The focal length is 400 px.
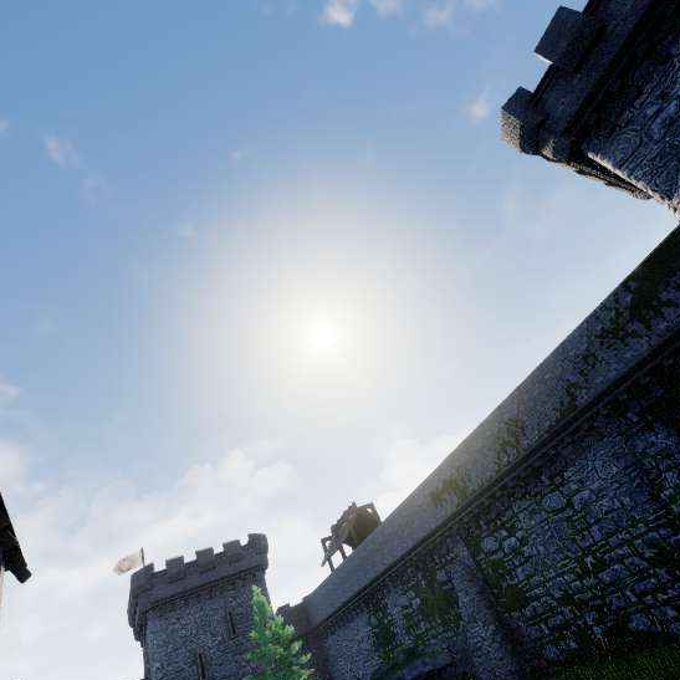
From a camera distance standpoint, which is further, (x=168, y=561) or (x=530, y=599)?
(x=168, y=561)

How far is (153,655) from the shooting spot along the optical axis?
31.4m

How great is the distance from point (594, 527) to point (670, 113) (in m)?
15.2

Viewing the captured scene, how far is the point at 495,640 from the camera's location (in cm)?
1913

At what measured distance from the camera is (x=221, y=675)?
104ft

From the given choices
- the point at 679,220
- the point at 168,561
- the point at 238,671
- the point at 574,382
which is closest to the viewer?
the point at 679,220

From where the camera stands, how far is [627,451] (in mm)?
14959

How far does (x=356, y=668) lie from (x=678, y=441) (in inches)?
1257

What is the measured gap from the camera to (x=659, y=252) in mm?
13624

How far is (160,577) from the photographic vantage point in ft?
114

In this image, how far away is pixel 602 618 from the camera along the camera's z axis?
15772mm

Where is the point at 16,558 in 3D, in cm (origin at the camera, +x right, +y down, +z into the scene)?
(-898, 613, 1137)

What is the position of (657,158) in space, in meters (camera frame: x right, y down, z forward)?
(9.45, -5.37, 11.55)

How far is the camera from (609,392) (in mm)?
15110

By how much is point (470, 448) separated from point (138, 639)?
128 ft

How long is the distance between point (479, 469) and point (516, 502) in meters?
2.31

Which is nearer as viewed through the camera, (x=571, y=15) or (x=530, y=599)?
(x=571, y=15)

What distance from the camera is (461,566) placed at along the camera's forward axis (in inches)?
862

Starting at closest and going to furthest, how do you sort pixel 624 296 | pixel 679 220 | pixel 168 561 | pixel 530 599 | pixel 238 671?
pixel 679 220
pixel 624 296
pixel 530 599
pixel 238 671
pixel 168 561

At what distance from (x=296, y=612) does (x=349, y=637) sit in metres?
8.05

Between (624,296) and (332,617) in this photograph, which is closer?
(624,296)

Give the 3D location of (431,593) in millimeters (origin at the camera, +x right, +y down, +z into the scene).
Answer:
(5816, 15973, 24377)

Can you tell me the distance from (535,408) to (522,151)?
1088 cm
